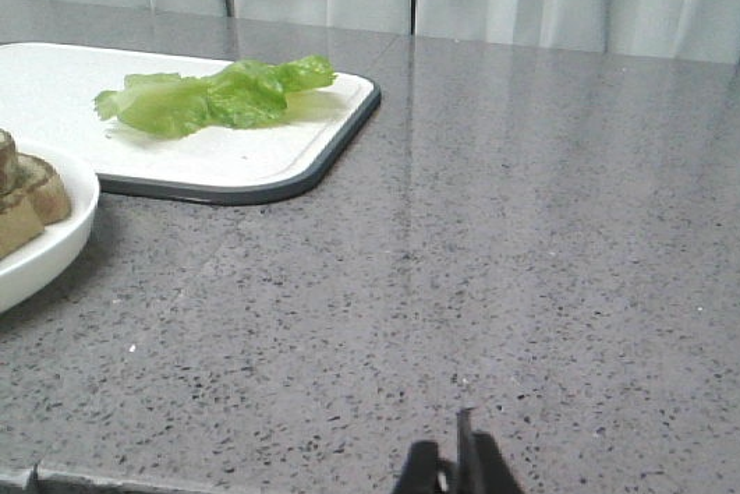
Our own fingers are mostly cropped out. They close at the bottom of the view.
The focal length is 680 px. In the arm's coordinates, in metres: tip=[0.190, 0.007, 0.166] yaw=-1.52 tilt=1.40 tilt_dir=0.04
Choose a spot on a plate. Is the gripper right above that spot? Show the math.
Plate: pixel (42, 250)
Going straight down, the gripper lands: below the image
Gap right in the image ≈ -0.146 m
Gap up in the image ≈ 0.142 m
Image right, in the arm's axes = (cos(yaw), sin(yaw)) = (cos(-1.52), sin(-1.52)) = (0.051, -0.999)
Image up, in the arm's axes = (-sin(yaw), cos(yaw)) = (0.999, 0.051)
Move = gap right · image right + gap up · image up = -0.146 · (0.051, -0.999) + 0.142 · (0.999, 0.051) = (0.134, 0.153) m
Target = tip + move = (0.190, 0.007) + (0.134, 0.153) = (0.324, 0.160) m
Length of the move = √(0.134² + 0.153²) = 0.203 m
Lined up (within 0.02 m)? 0.203 ≥ 0.02, so no
